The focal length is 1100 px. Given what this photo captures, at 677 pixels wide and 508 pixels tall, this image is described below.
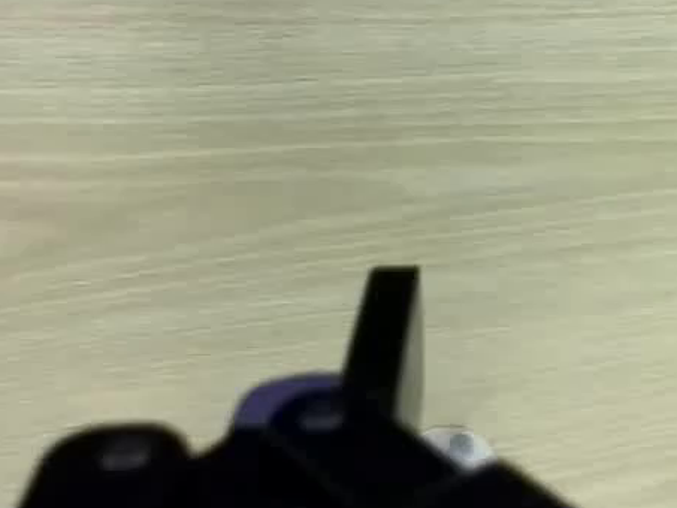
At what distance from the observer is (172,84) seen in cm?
53.1

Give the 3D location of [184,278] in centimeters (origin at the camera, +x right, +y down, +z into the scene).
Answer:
(-7.6, 1.2, 57.7)

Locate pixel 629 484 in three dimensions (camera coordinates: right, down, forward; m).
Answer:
(0.180, 0.143, 0.665)

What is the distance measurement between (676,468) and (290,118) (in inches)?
12.92

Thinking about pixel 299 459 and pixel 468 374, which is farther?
pixel 468 374

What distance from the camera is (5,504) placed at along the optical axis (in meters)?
0.63

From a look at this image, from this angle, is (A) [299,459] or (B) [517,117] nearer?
(A) [299,459]

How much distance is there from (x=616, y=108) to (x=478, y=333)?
0.482 feet

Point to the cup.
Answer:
(456, 444)

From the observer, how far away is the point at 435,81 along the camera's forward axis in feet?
1.77

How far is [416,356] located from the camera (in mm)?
146

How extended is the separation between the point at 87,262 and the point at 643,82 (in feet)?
0.96

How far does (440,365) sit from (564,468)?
4.36 inches

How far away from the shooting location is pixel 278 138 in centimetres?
54.8

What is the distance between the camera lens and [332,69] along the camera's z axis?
534 mm

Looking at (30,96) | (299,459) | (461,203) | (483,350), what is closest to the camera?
(299,459)

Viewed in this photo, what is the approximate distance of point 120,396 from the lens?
60.3 cm

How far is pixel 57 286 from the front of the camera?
0.57 m
